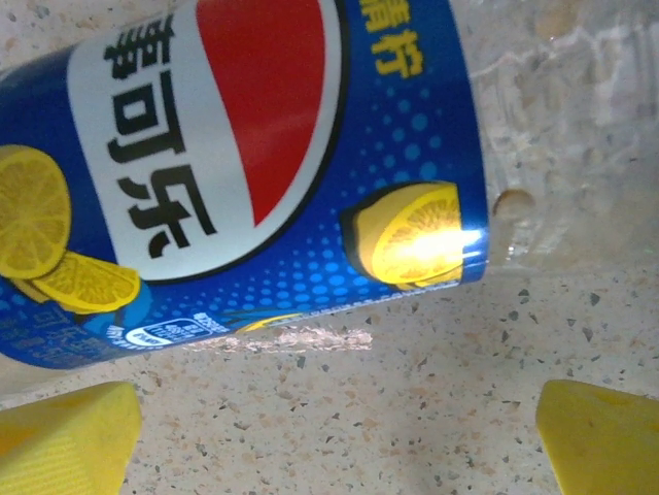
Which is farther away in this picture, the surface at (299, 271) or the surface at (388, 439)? The surface at (388, 439) is more distant.
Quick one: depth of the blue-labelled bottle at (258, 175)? The depth is 0.048 m.
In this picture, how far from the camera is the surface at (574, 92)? It's 0.094 m away.
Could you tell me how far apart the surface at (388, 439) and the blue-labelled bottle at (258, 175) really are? roughly 0.105 m
